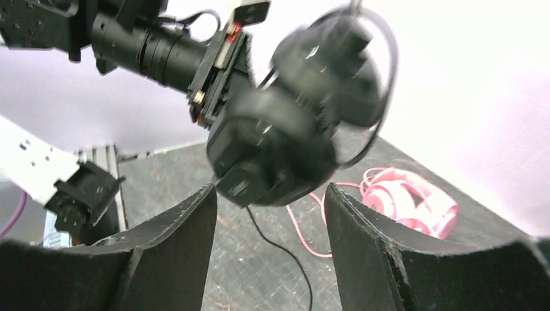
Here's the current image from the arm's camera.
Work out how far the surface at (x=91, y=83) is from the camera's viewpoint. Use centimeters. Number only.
62.9
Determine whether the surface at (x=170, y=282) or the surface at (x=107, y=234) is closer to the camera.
surface at (x=170, y=282)
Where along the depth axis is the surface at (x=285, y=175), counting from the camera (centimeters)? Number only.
14.0
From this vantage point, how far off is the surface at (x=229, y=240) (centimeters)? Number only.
51.1
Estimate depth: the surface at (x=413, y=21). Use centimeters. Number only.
69.9
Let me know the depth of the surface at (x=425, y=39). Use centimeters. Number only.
68.6
